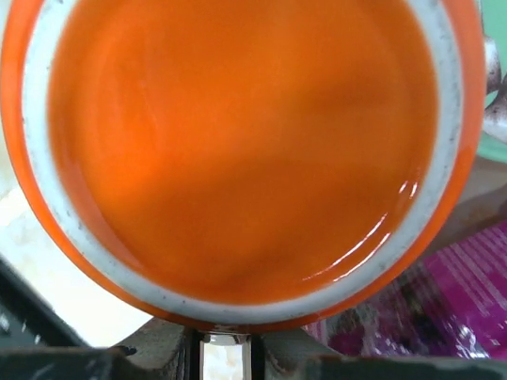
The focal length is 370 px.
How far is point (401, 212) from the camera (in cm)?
7.6
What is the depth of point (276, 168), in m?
0.074
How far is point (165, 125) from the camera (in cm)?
7.1
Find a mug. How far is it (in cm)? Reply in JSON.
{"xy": [439, 35], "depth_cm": 6.2}
